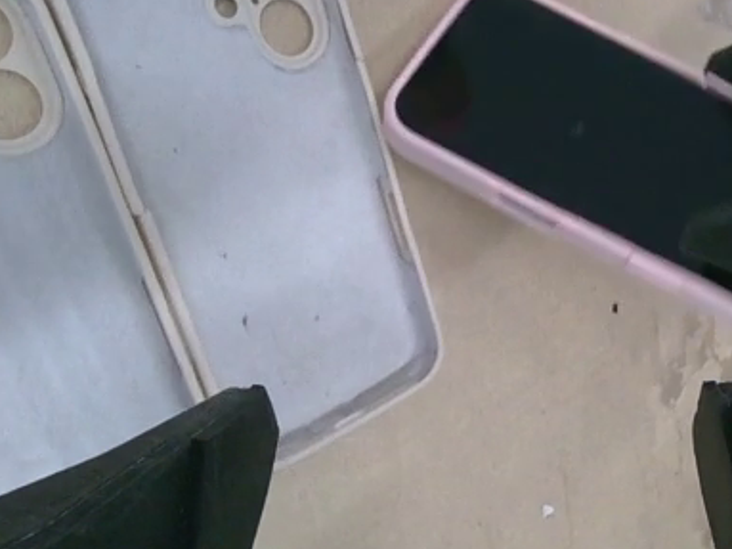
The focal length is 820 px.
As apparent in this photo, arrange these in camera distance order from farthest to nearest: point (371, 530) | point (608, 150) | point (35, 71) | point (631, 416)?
point (631, 416) > point (371, 530) > point (608, 150) > point (35, 71)

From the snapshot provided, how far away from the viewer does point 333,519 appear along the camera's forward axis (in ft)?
0.879

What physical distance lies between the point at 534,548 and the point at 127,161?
20.0cm

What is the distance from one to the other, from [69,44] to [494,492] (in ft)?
0.646

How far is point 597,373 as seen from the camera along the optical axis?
318 millimetres

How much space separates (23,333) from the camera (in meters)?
0.220

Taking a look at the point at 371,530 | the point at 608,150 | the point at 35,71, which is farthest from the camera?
the point at 371,530

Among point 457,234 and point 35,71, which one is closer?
point 35,71

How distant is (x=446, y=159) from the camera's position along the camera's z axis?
24.5 cm

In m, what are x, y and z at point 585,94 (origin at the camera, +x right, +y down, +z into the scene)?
(0.068, -0.056, 0.247)

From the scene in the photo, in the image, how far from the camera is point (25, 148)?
0.217m

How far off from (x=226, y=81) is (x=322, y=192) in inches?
1.64

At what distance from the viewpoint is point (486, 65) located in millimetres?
255

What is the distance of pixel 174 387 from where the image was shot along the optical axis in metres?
0.238

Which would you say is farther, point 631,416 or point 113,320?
point 631,416

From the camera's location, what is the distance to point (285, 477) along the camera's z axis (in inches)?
10.20

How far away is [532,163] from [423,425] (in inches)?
3.86

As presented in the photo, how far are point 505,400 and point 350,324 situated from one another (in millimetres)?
71

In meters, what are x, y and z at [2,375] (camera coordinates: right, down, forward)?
(-0.085, 0.024, 0.219)

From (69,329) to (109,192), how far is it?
0.118 feet

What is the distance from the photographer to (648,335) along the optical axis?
12.99 inches

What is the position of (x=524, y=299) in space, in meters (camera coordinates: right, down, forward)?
(0.059, 0.009, 0.297)

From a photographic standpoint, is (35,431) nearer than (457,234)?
Yes
